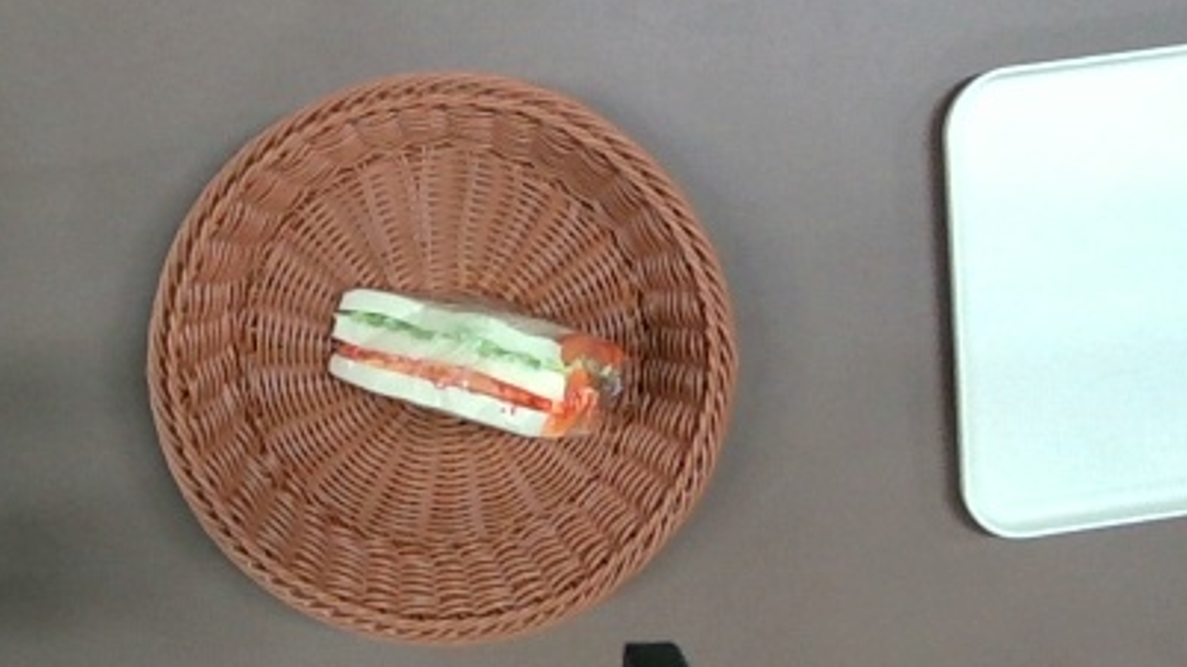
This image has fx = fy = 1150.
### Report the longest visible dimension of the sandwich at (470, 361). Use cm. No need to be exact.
~14 centimetres.

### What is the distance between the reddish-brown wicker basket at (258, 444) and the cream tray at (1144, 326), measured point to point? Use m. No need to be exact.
~0.50 metres.

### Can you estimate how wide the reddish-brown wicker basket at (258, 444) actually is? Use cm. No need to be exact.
~29 centimetres.

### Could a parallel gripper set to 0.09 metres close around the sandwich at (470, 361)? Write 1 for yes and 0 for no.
1

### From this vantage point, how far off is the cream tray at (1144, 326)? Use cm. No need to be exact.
~64 centimetres.

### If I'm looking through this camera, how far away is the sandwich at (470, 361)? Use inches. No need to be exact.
~21 inches.

